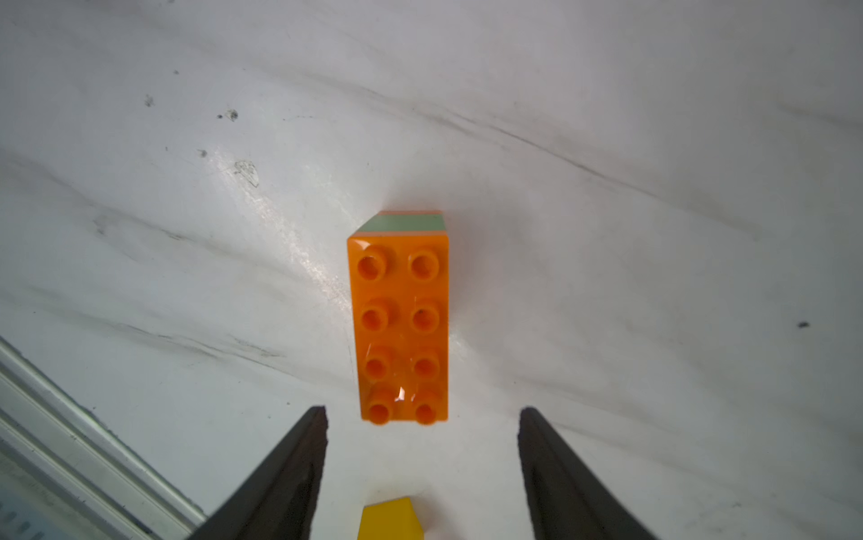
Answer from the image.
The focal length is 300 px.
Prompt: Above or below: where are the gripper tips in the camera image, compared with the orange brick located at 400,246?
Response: below

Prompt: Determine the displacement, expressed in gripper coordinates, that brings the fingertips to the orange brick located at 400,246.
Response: 0.7 cm to the left / 5.0 cm up / 2.0 cm forward

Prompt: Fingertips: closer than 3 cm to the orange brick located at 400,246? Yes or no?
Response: no

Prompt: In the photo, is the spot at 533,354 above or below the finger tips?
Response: above

